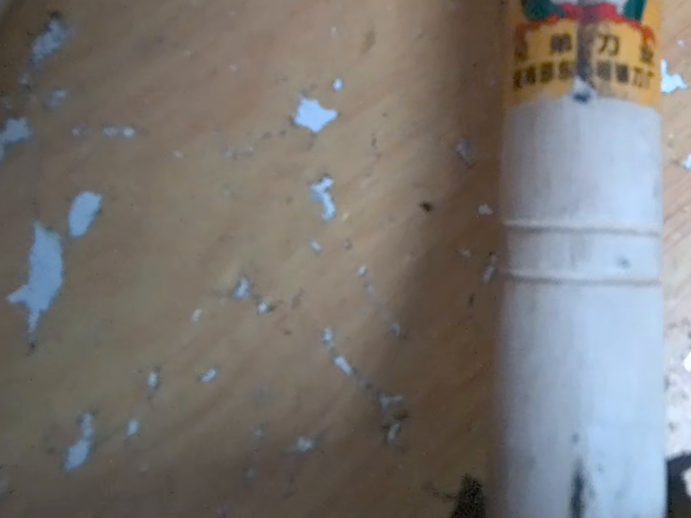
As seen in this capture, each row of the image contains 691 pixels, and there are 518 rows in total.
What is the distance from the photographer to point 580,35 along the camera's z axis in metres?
0.082

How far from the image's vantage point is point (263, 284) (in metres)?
0.119

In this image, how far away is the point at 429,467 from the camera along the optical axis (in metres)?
0.117

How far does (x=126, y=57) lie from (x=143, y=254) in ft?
0.098

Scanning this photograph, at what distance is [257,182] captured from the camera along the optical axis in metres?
0.118

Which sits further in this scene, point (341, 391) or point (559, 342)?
point (341, 391)

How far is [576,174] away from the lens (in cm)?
8.2

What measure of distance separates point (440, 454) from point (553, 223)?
49 millimetres

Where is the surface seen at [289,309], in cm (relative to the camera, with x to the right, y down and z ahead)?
(-0.8, 0.7, 11.9)

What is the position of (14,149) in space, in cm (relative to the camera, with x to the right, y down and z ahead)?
(-4.9, -1.7, 12.3)

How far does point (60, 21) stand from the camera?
0.396ft

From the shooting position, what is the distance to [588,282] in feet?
0.267

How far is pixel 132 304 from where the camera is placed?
0.399ft

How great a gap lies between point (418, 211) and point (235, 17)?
43 millimetres

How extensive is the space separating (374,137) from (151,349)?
0.046 meters

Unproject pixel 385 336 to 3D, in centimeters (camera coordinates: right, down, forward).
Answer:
(0.8, 1.2, 11.7)

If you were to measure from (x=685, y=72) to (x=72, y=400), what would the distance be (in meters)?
0.113

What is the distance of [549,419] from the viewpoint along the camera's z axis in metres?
0.083

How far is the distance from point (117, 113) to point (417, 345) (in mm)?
60
